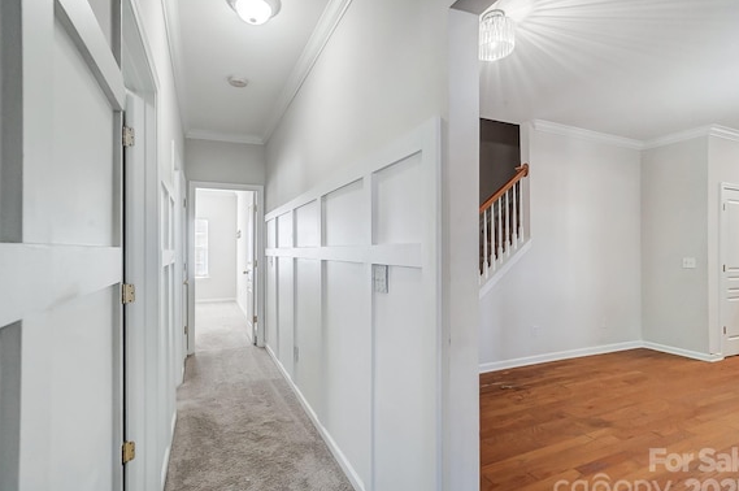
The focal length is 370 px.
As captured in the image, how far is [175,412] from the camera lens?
9.39 feet

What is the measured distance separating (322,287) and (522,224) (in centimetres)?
280

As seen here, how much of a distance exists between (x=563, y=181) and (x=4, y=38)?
16.0ft

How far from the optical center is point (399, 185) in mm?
1599

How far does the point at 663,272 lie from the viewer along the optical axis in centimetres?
485

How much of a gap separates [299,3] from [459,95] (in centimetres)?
160

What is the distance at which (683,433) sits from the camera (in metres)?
2.63

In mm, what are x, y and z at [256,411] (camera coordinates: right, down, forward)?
(-902, 1322, 2942)

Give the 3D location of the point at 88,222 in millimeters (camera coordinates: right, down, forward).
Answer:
(-739, -60, 974)

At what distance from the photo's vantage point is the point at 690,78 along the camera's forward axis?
3.29 metres

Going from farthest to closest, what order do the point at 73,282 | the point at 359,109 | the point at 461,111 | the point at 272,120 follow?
the point at 272,120, the point at 359,109, the point at 461,111, the point at 73,282

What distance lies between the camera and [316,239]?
8.56 feet

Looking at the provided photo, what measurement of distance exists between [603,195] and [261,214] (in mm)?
4431

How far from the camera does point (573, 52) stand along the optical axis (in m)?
2.92

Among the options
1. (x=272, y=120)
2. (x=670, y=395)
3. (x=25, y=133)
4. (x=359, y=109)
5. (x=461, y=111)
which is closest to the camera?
(x=25, y=133)

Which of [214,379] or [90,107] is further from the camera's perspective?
[214,379]

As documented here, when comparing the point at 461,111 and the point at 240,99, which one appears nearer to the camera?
the point at 461,111

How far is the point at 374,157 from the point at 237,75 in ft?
7.20

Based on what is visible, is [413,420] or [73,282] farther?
[413,420]

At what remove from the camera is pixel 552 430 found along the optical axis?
8.71 feet

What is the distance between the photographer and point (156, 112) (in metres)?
1.88

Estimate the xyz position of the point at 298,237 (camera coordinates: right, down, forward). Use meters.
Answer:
(-0.60, -0.07, 3.09)

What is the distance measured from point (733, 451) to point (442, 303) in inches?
103
